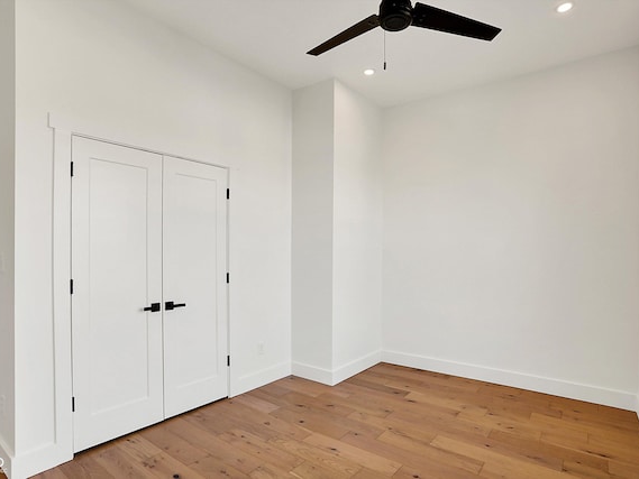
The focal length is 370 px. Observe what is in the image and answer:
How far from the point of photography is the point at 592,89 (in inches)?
134

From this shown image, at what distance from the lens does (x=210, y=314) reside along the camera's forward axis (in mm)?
3456

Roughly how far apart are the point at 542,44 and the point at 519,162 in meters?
1.08

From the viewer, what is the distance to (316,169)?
4.10 m

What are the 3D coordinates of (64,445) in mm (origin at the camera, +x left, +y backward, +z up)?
(1673, -2520, -1359)

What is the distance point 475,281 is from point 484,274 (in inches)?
4.7

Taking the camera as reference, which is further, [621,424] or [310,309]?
[310,309]

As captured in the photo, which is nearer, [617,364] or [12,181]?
[12,181]

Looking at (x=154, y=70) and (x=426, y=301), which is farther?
(x=426, y=301)

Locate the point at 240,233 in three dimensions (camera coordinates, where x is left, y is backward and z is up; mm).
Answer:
(774, -3736, 55)

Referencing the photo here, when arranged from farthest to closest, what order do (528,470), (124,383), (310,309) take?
(310,309)
(124,383)
(528,470)

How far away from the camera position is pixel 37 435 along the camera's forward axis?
2.43 m

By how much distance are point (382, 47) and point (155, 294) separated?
288 cm

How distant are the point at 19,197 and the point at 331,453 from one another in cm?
262

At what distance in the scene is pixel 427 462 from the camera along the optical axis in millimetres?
2466

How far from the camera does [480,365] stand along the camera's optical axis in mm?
3993

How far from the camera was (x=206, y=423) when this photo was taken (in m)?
3.06

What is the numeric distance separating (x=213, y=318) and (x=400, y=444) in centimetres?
190

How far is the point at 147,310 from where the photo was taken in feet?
9.80

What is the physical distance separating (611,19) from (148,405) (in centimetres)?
469

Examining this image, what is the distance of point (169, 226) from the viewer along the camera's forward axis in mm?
3135

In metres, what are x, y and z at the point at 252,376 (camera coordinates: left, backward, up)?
(0.68, -3.80, -1.38)

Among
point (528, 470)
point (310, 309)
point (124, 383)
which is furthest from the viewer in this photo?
point (310, 309)
